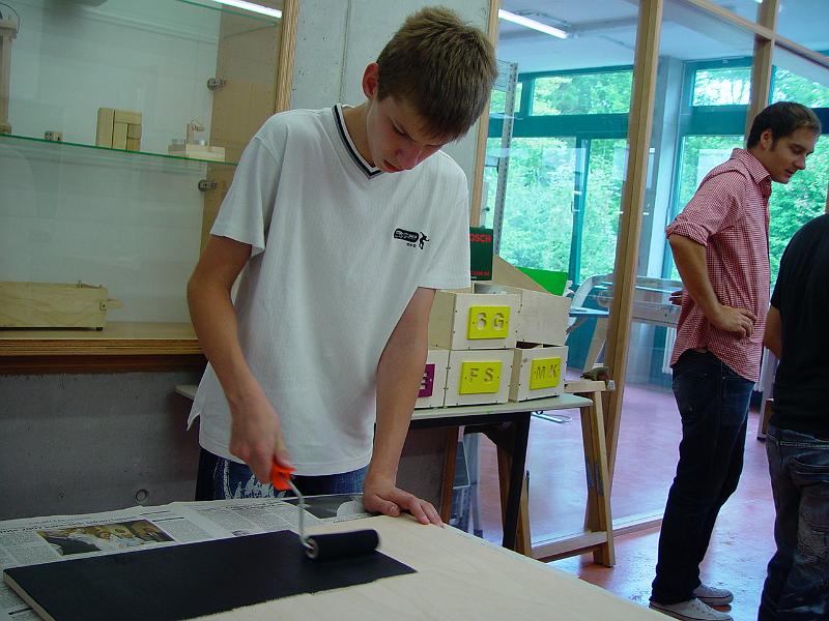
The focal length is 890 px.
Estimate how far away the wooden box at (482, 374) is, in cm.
277.1
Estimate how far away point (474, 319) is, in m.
2.734
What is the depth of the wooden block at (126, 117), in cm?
246.5
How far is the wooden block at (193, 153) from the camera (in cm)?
256.8
